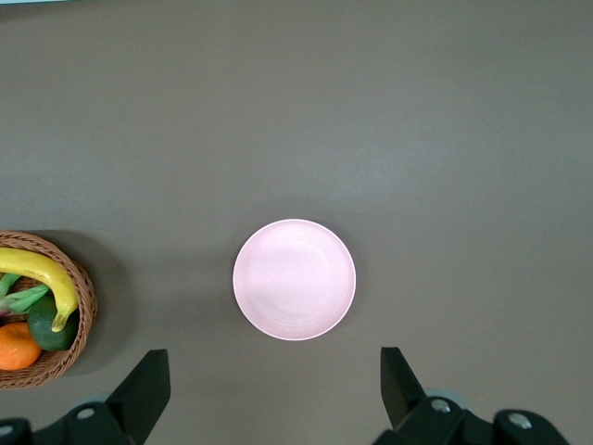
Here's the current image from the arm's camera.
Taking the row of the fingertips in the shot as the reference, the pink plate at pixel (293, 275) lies above it.
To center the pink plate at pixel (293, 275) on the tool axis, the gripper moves 1 cm to the right and 8 cm down.
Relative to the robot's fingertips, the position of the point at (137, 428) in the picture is lower.
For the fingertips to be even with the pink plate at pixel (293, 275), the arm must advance 43 cm.
